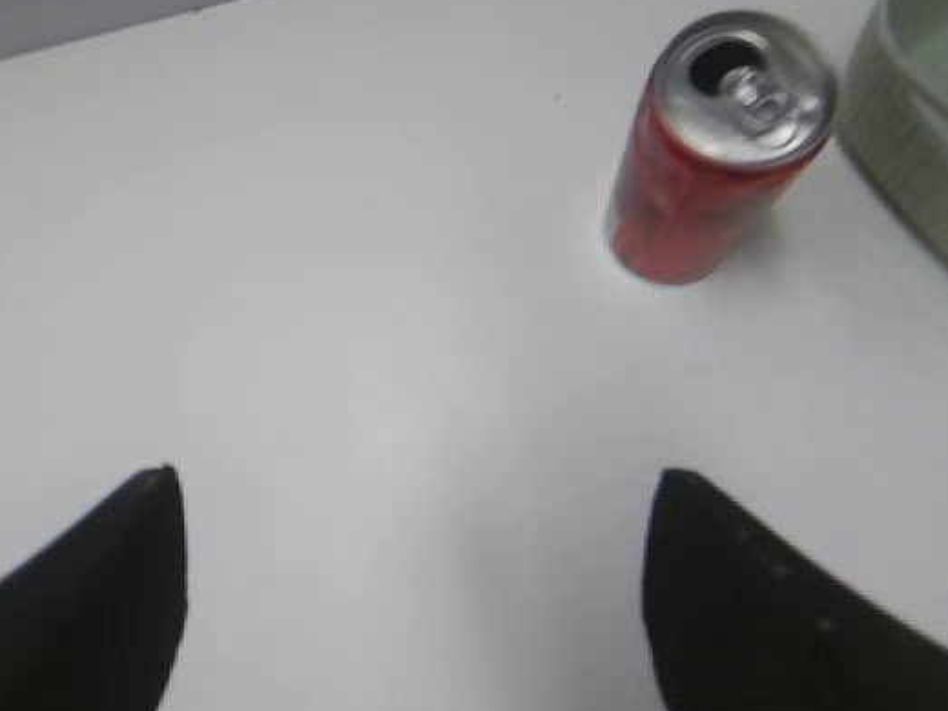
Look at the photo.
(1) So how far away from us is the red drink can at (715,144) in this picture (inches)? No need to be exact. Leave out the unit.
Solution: 11
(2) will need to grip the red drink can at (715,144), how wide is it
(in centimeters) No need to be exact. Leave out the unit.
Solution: 5
